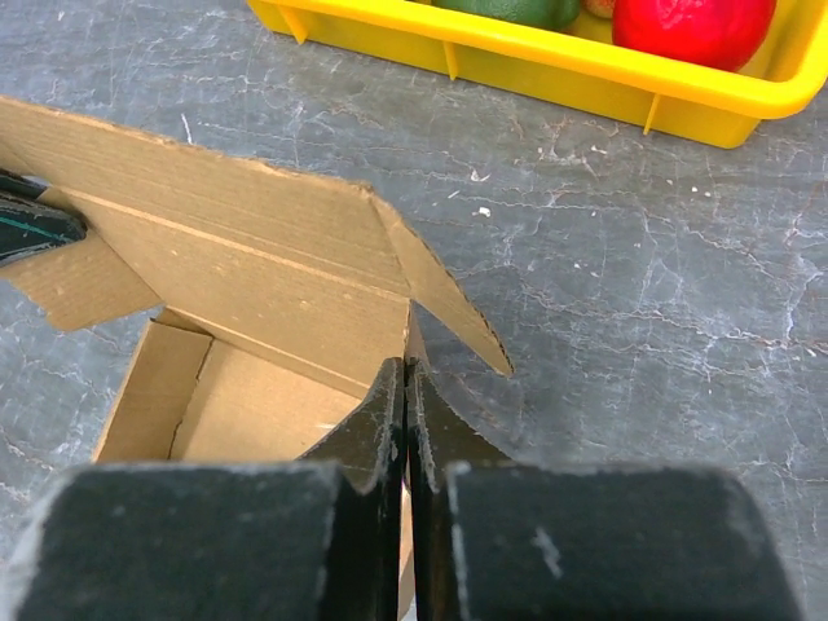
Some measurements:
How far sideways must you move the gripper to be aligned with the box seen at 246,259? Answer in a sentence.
The left/right displacement of the box seen at 246,259 relative to the tool tip is 55 mm left.

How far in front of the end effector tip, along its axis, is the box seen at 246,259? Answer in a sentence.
The remaining forward travel before the fingers are even with the box seen at 246,259 is 47 mm.

